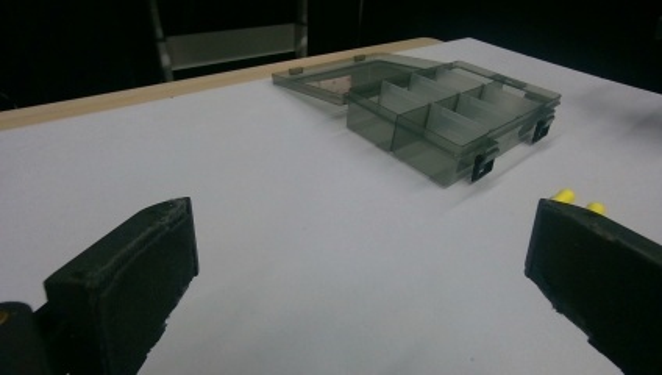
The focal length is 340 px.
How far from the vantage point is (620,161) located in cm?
34.3

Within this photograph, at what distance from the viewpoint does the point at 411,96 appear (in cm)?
33.3

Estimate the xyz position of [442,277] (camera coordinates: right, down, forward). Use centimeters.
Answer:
(7.2, 5.8, 21.7)

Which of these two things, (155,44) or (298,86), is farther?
(155,44)

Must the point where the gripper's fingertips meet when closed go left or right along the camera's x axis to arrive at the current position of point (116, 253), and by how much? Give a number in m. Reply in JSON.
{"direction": "left", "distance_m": 0.048}

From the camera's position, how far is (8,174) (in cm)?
26.5

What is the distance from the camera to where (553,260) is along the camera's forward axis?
0.08m

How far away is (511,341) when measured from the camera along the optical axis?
0.19m

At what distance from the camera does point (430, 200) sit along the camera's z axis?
10.80 inches

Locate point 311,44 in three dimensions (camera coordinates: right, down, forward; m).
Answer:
(-0.117, -0.855, 2.021)

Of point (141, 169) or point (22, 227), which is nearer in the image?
point (22, 227)

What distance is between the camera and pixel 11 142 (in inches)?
11.65

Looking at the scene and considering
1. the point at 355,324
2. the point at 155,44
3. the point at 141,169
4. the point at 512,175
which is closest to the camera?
the point at 355,324

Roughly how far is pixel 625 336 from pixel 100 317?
96 millimetres

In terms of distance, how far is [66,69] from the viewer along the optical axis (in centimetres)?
116.0

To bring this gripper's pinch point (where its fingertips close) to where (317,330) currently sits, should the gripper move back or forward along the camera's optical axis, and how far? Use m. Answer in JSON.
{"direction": "forward", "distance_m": 0.071}

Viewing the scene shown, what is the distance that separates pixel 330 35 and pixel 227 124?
1.88m

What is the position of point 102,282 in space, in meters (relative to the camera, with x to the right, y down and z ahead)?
(-0.037, 0.015, 0.054)

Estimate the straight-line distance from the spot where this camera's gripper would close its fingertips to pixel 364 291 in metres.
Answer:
0.11

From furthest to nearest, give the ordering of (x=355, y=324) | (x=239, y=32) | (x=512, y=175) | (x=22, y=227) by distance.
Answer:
(x=239, y=32), (x=512, y=175), (x=22, y=227), (x=355, y=324)

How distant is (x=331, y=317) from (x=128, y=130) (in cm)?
27.1

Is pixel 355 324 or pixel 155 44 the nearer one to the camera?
pixel 355 324

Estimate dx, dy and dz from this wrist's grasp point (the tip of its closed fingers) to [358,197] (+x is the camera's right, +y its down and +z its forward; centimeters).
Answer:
(1.2, 0.1, 15.8)

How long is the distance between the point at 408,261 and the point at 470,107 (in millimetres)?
196

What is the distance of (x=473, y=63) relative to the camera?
55.9cm

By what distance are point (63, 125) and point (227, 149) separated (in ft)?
0.54

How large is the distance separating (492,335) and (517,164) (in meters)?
0.20
